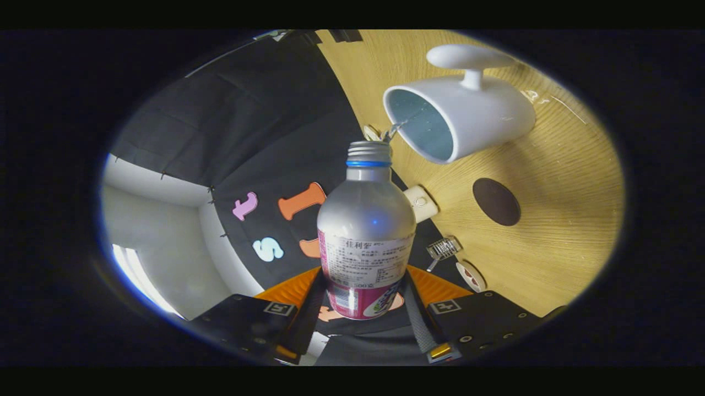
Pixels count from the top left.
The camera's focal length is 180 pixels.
* **the spot at (x=346, y=202) distance from lens:** 0.10 metres
* **viewer distance to the tilted bottle at (x=366, y=231):** 0.09 metres
* **depth of the cup at (x=457, y=115):** 0.08 metres
